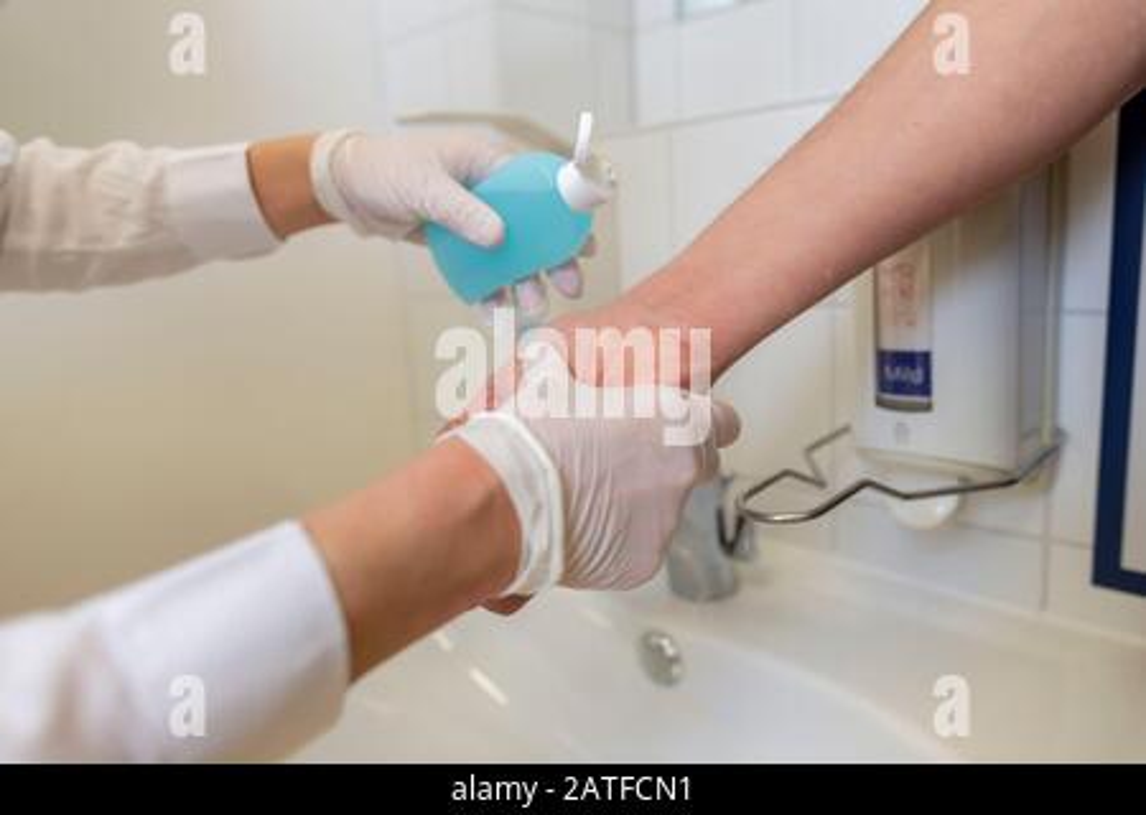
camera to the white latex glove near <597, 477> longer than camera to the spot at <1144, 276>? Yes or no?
No.

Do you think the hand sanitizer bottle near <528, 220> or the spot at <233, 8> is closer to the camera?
hand sanitizer bottle near <528, 220>

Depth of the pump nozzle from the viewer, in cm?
56.2

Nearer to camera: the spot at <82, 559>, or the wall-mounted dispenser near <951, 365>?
wall-mounted dispenser near <951, 365>

